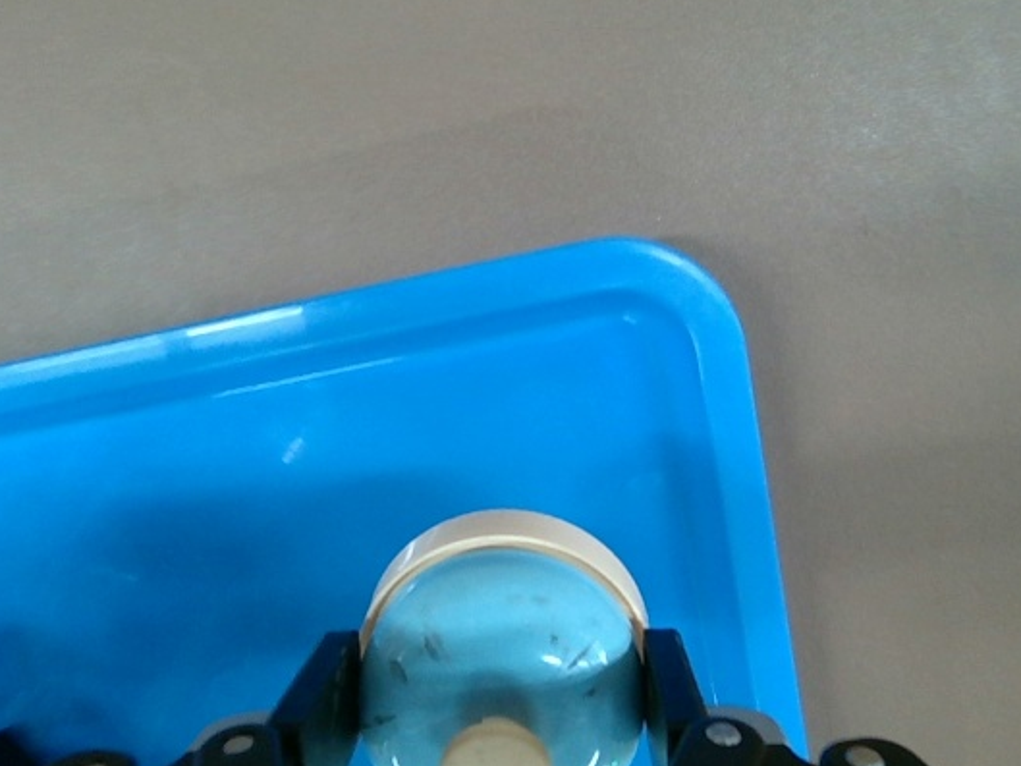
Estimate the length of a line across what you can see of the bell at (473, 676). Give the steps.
Physical size ≈ 5.2 cm
Edge pixels: (361, 676), (641, 676)
Size in pixels = 641 - 361 = 280 px
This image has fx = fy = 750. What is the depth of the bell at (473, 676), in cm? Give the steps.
Depth = focal length × physical size / size in pixels = 750 × 5.2 / 280 = 13.9 cm
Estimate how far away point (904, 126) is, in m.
0.22
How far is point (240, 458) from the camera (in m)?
0.25
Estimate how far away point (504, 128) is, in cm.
23.1
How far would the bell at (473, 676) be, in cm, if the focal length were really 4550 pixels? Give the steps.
Depth = focal length × physical size / size in pixels = 4550 × 5.2 / 280 = 84.5 cm
